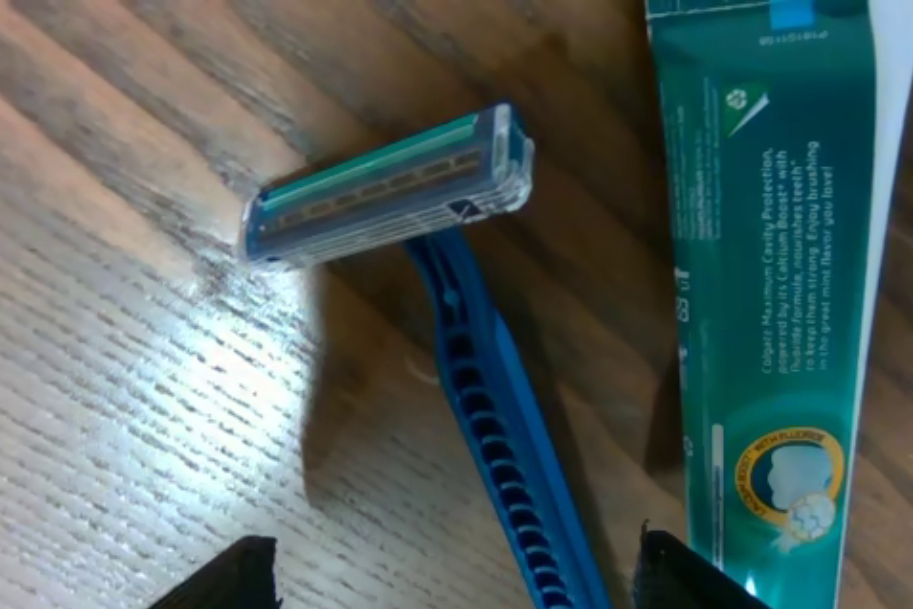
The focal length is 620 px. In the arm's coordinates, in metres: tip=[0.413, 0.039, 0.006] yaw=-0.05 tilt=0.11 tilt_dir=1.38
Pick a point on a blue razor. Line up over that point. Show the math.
Blue razor: pixel (483, 391)
Going straight down, the gripper lands at: (435, 506)
Gap right in the image ~ 0.007 m
Gap up in the image ~ 0.026 m
Image right, in the arm's axes = (cos(yaw), sin(yaw)) = (cos(-0.05), sin(-0.05)) = (0.999, -0.050)
Image up, in the arm's axes = (-sin(yaw), cos(yaw)) = (0.050, 0.999)
Move = gap right * image right + gap up * image up = 0.007 * (0.999, -0.050) + 0.026 * (0.050, 0.999) = (0.008, 0.026) m
Goal = tip + move = (0.413, 0.039) + (0.008, 0.026) = (0.421, 0.065) m
Length of the move = sqrt(0.008**2 + 0.026**2) = 0.027 m
Lined up before moving (within 0.02 m)? 0.027 >= 0.02, so no
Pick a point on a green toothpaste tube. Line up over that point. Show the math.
Green toothpaste tube: pixel (774, 288)
Going straight down, the gripper lands at: (435, 506)
Gap right in the image ~ 0.044 m
Gap up in the image ~ 0.044 m
Image right, in the arm's axes = (cos(yaw), sin(yaw)) = (cos(-0.05), sin(-0.05)) = (0.999, -0.050)
Image up, in the arm's axes = (-sin(yaw), cos(yaw)) = (0.050, 0.999)
Move = gap right * image right + gap up * image up = 0.044 * (0.999, -0.050) + 0.044 * (0.050, 0.999) = (0.046, 0.042) m
Goal = tip + move = (0.413, 0.039) + (0.046, 0.042) = (0.459, 0.081) m
Length of the move = sqrt(0.046**2 + 0.042**2) = 0.062 m
Lined up before moving (within 0.02 m)? 0.062 >= 0.02, so no
